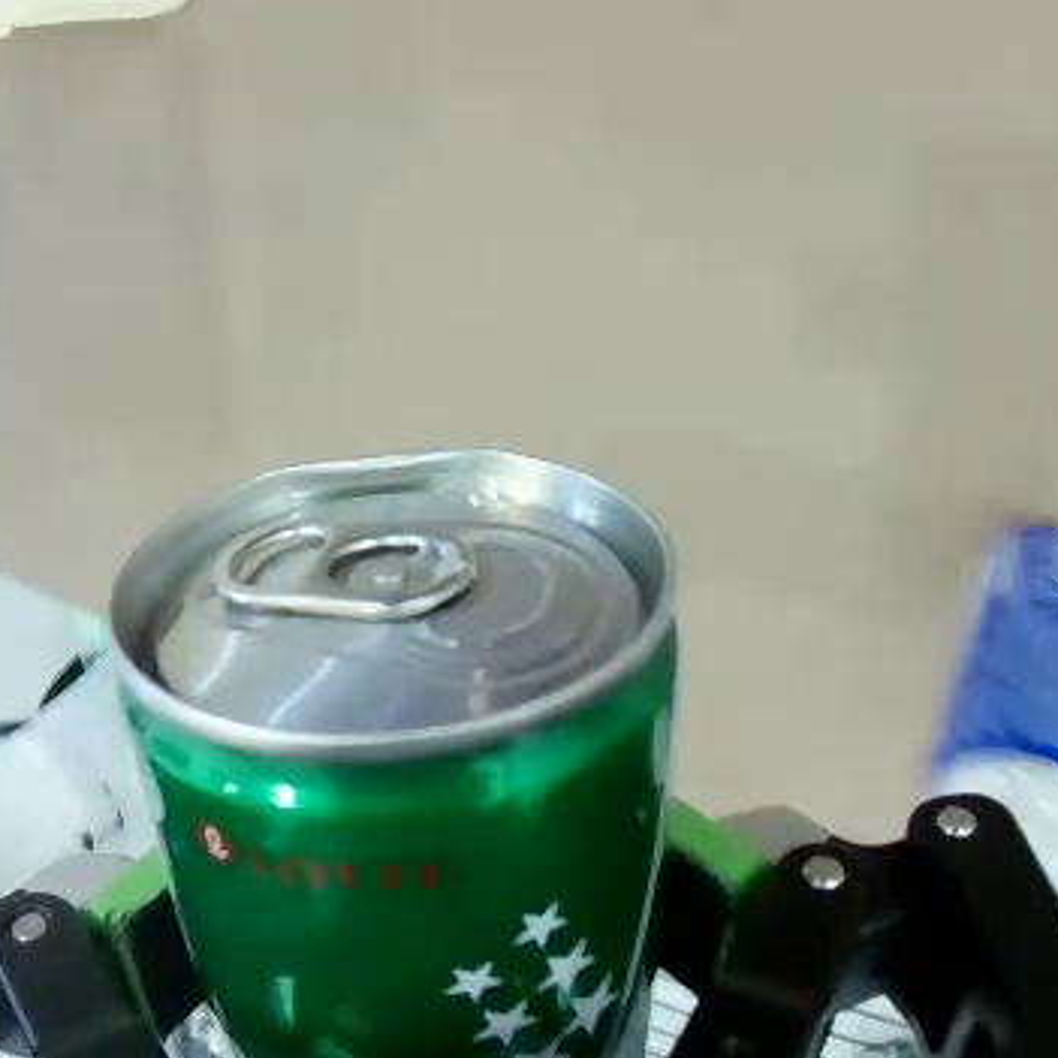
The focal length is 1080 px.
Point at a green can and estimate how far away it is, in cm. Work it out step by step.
Pixel: (399, 664)
Endpoints: (152, 785), (667, 765)
Size in pixels = √((667 − 152)² + (785 − 765)²) = 515 px
Physical size ≈ 4.7 cm
Depth = focal length × physical size / size in pixels = 1080 × 4.7 / 515 = 9.9 cm
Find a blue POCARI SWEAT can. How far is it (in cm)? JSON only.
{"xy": [1035, 715], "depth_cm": 23.0}
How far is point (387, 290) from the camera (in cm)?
42.3
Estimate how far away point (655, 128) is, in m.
0.34
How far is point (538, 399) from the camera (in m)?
0.41
